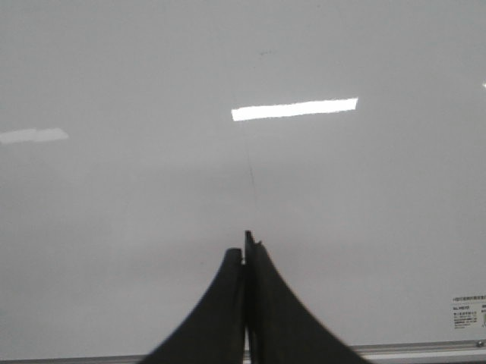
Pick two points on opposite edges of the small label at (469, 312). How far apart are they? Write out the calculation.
True span ≈ 2.7 cm
Edges: (468, 296), (470, 328)
Apparent span = √((470 - 468)² + (328 - 296)²) = 32 px
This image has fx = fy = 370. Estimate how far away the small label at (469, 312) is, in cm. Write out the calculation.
Depth = focal length × true span / apparent span = 370 × 2.7 / 32 = 31.2 cm
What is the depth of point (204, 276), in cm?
31.5
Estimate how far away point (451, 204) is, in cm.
30.1
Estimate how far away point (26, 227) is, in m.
0.323
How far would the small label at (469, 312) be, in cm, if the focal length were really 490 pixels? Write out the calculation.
Depth = focal length × true span / apparent span = 490 × 2.7 / 32 = 41.3 cm
